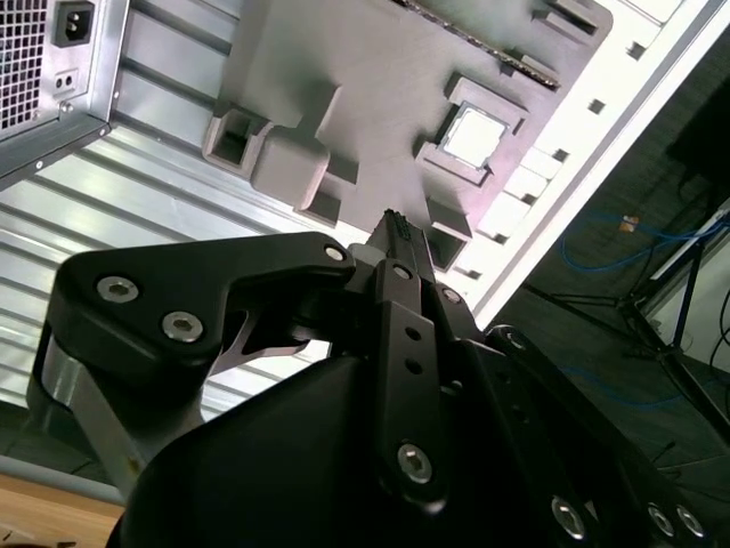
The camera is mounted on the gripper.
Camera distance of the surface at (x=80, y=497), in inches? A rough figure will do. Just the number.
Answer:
34
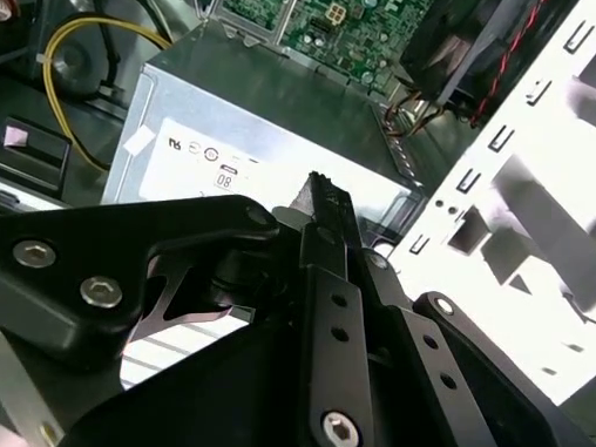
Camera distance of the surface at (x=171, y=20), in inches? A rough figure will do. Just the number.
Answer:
13
